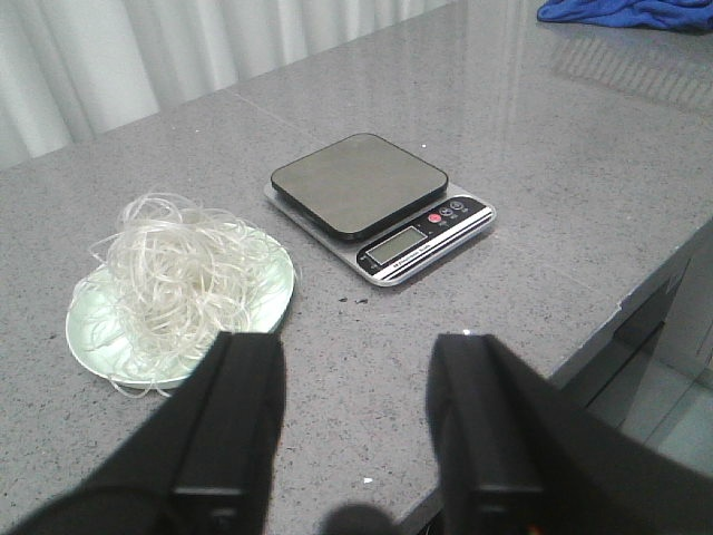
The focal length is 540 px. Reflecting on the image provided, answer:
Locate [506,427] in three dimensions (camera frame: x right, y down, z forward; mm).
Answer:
(24, 30, 90)

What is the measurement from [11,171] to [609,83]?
777 mm

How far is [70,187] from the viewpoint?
63.8 centimetres

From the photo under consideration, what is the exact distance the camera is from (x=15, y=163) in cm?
70.3

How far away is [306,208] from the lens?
0.503 m

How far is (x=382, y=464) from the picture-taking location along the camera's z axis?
345 millimetres

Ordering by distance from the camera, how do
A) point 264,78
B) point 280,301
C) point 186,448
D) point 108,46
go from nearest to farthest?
point 186,448, point 280,301, point 108,46, point 264,78

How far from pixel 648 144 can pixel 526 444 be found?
62.0 cm

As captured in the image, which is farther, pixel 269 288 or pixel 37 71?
pixel 37 71

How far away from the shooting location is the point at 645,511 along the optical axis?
6.3cm

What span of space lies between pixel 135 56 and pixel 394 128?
1.170 ft

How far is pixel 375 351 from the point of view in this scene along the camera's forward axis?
413 millimetres

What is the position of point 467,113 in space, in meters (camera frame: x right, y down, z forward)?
(0.141, -0.167, 0.705)

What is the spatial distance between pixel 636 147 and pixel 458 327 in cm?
33.7

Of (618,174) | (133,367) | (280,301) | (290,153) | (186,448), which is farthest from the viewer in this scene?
(290,153)

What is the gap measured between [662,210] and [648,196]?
2.4cm

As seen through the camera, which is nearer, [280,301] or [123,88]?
[280,301]

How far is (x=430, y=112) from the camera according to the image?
2.349 feet

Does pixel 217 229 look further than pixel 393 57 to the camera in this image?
No

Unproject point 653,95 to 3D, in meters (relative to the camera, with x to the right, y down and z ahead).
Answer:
(0.376, -0.187, 0.700)

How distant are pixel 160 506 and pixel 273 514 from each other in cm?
28.9

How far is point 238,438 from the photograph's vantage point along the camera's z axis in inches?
3.29

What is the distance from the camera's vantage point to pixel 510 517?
3.11 inches
